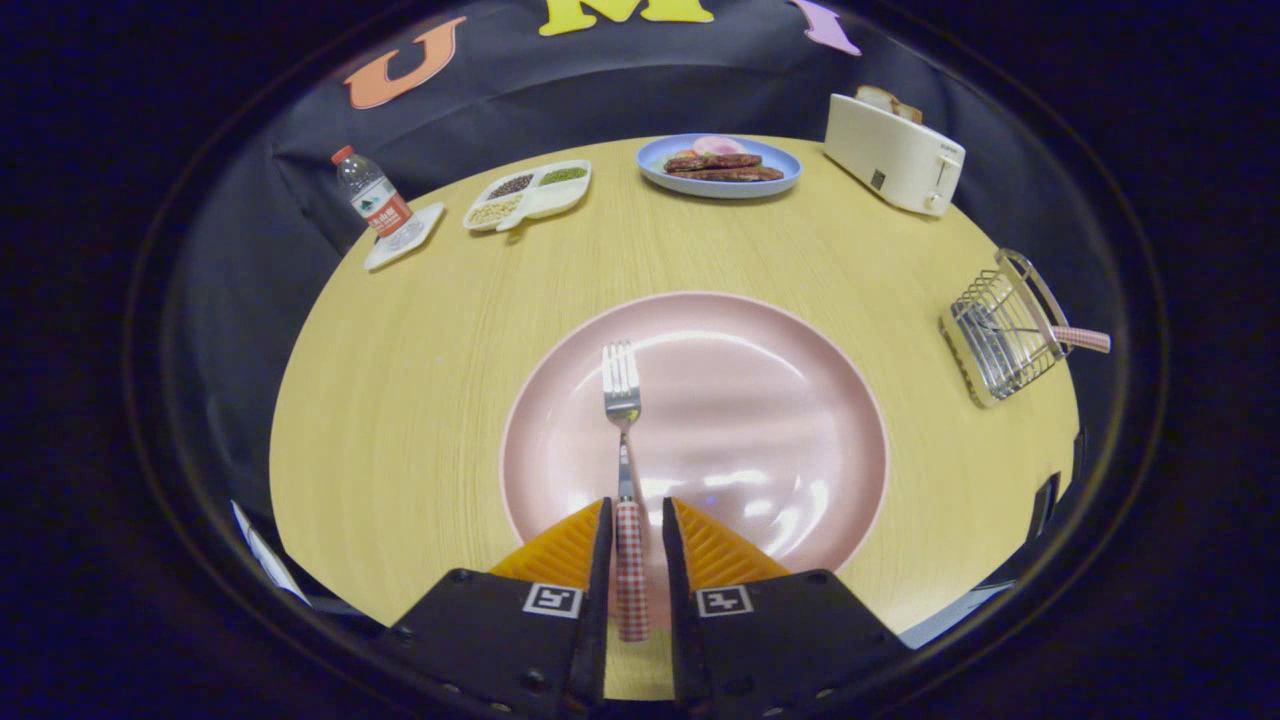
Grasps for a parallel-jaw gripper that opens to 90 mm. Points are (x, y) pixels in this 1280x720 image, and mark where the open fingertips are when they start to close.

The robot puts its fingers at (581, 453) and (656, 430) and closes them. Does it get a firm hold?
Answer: No

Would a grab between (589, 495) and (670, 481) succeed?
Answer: Yes

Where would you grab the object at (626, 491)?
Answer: [[582, 492], [675, 472]]

